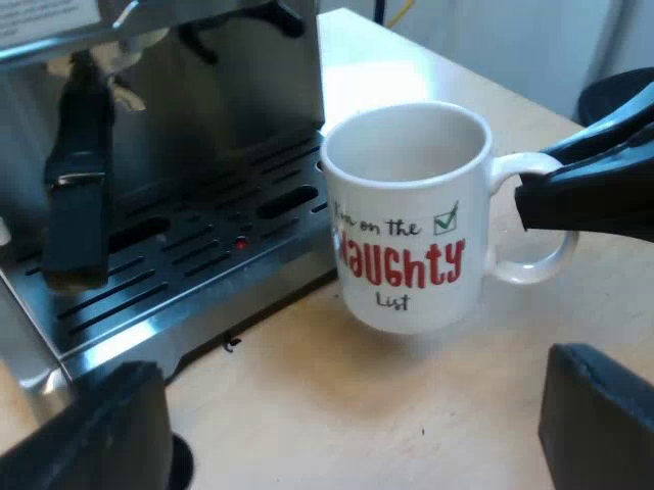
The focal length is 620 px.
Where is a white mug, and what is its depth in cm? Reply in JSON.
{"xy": [430, 198], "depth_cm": 26.5}
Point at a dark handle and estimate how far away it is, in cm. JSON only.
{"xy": [78, 163], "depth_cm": 25.5}
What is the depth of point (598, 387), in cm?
9.7
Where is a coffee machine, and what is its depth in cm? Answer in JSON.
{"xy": [165, 216], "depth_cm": 45.0}
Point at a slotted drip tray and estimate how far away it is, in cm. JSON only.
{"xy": [178, 240], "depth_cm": 43.3}
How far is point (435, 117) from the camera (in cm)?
32.1
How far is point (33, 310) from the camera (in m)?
0.380
